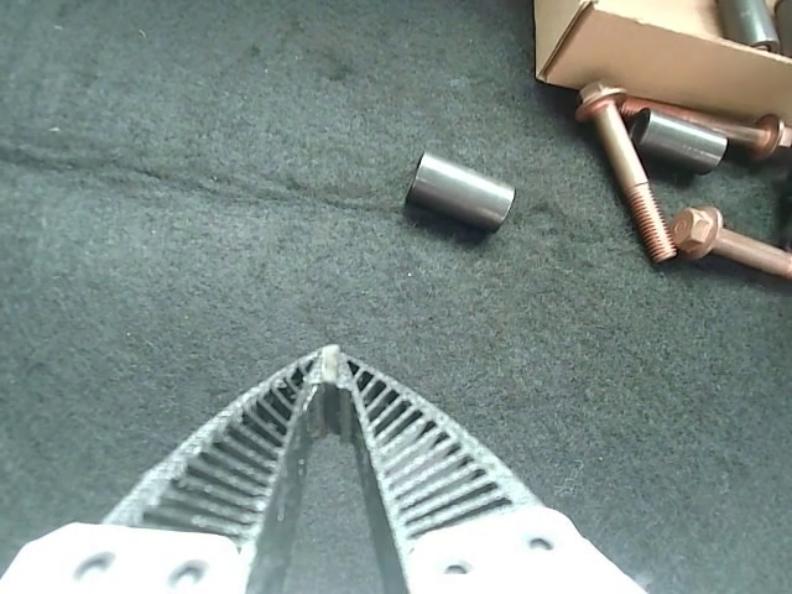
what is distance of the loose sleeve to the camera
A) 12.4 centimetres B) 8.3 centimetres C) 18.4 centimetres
C) 18.4 centimetres
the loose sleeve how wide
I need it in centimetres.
1.7 centimetres
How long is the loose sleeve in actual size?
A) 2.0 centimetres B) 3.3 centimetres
B) 3.3 centimetres
